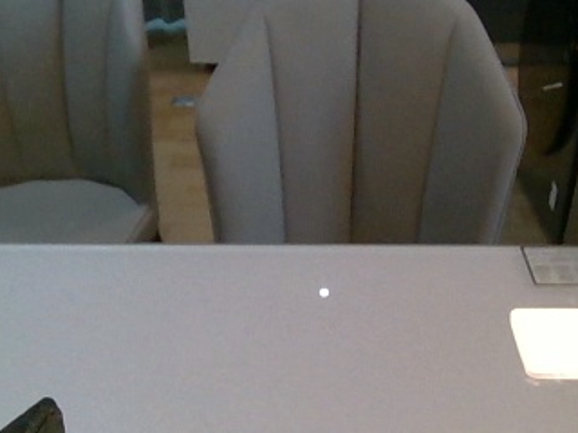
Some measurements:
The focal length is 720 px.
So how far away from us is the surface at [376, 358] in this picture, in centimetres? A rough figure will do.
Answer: Estimated at 66 cm.
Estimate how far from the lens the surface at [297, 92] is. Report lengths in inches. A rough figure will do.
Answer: Somewhere near 41 in.
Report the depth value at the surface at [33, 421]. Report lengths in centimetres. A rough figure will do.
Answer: 9 cm or so.
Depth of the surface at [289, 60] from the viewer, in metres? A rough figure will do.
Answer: About 1.03 m.
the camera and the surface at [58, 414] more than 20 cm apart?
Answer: Nope
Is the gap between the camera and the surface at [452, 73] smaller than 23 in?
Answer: Nope
